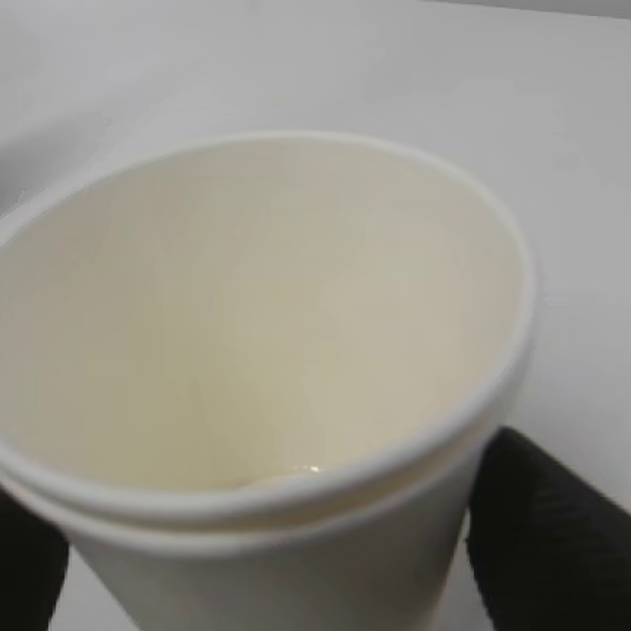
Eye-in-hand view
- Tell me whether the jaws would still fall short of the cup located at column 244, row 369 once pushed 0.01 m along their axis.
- Yes.
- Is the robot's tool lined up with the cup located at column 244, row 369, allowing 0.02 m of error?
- Yes.
